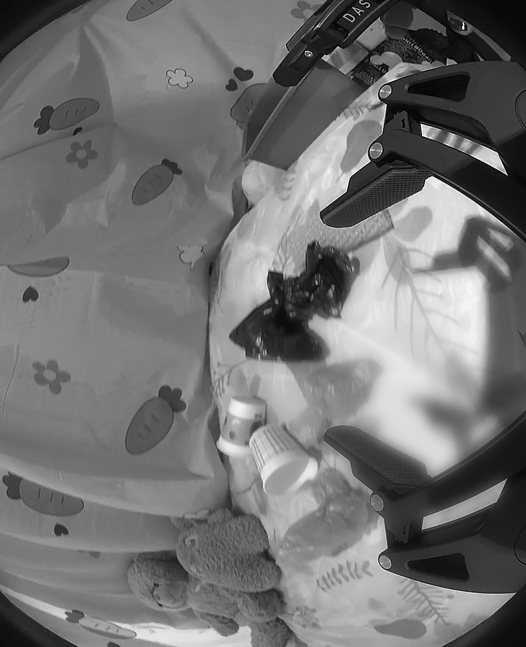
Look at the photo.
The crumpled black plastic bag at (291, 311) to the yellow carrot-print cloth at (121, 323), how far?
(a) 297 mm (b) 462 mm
a
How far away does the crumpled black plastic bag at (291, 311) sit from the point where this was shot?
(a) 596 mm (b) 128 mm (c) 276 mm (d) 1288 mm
c
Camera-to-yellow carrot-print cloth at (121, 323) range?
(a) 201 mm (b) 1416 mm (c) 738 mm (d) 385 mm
d
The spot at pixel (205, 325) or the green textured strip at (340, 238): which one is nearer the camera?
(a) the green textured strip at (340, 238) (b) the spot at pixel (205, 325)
a
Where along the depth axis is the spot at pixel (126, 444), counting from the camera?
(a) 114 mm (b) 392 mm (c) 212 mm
b
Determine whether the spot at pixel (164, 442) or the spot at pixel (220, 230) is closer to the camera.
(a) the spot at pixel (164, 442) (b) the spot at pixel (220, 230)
a
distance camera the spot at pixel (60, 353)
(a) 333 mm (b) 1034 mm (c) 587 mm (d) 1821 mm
a
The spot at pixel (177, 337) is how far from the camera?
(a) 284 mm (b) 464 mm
b
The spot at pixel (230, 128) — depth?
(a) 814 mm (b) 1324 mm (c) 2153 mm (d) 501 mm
d
